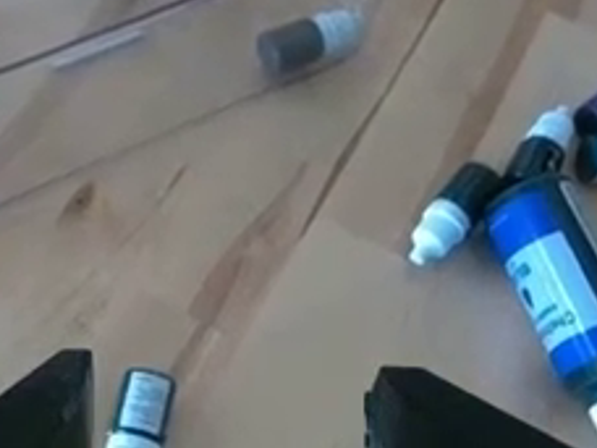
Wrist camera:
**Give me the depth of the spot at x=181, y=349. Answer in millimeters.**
308 millimeters or so.

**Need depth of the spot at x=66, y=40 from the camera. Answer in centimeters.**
Estimated at 37.3 centimeters.

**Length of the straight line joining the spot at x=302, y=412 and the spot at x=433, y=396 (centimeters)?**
About 21.4 centimeters.

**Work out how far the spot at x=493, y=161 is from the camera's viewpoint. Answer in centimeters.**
Roughly 37.2 centimeters from the viewpoint.

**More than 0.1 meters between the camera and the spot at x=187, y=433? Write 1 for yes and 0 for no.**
1

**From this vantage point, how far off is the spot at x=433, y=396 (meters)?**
0.095 meters.

